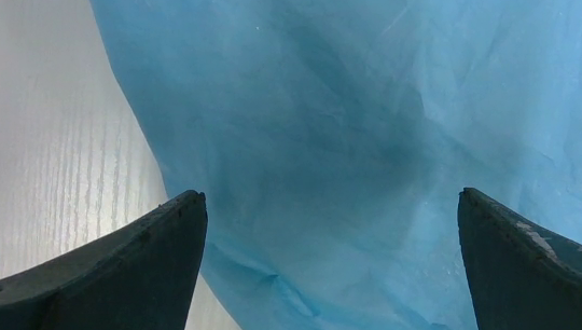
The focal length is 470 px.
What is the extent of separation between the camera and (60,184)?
211 mm

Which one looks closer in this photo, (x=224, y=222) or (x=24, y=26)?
(x=224, y=222)

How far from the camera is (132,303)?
0.328 feet

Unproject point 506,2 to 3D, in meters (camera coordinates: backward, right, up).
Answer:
(-0.144, 0.070, 0.053)

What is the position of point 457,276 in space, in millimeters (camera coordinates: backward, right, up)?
(-176, 64, -43)

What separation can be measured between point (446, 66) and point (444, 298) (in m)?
0.089

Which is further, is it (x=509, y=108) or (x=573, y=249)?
(x=509, y=108)

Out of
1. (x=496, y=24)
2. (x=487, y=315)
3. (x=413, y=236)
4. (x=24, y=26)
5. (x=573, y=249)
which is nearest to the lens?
(x=573, y=249)

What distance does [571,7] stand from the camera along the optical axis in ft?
0.459

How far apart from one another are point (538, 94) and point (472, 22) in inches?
1.32

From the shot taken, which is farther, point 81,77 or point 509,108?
point 81,77

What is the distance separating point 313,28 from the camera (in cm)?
15.9

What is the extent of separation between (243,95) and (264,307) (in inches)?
3.22

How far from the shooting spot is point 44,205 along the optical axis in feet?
0.690

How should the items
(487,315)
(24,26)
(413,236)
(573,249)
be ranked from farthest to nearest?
(24,26) → (413,236) → (487,315) → (573,249)

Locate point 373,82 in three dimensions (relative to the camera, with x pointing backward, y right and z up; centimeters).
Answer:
(-16.0, 2.9, 2.9)

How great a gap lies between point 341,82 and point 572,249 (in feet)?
0.311

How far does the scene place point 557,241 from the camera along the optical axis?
95 mm

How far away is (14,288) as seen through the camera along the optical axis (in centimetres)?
8.2

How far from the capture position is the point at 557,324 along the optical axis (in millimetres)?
79

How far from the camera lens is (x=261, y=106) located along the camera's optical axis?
0.552 ft

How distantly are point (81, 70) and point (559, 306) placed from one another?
0.203 meters

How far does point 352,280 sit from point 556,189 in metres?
0.082
